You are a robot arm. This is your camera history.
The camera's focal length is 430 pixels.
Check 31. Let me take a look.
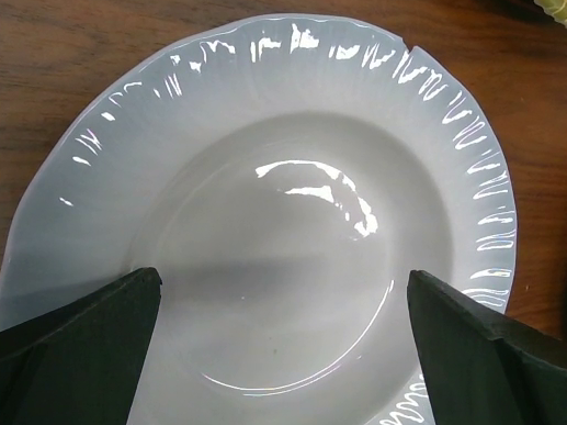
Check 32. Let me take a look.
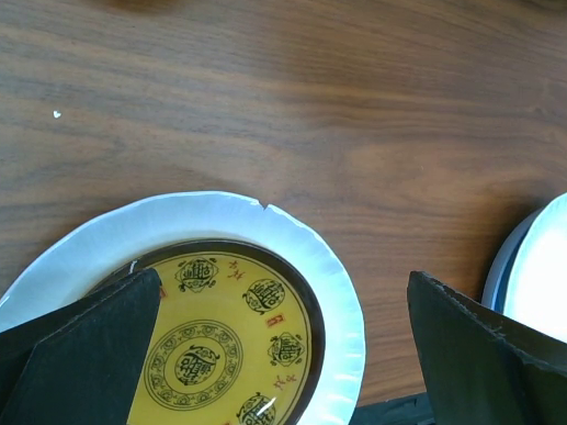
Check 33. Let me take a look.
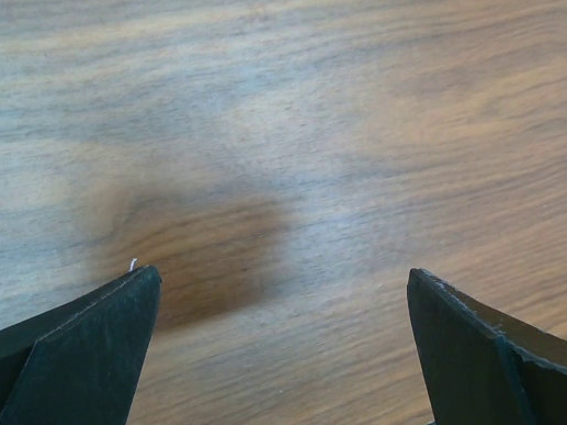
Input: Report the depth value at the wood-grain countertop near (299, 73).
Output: 19.9cm.
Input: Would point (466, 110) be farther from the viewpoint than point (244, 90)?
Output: Yes.
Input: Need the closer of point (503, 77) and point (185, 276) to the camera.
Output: Point (185, 276).
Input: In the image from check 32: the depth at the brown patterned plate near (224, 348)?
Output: 24.5cm.
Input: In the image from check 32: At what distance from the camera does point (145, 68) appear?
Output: 23.6cm.
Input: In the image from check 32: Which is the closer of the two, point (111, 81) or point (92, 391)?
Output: Point (92, 391).
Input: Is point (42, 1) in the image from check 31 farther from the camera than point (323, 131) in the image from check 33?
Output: No.
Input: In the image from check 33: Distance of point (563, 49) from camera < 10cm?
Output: No.
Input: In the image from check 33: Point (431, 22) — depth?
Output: 21.6cm.
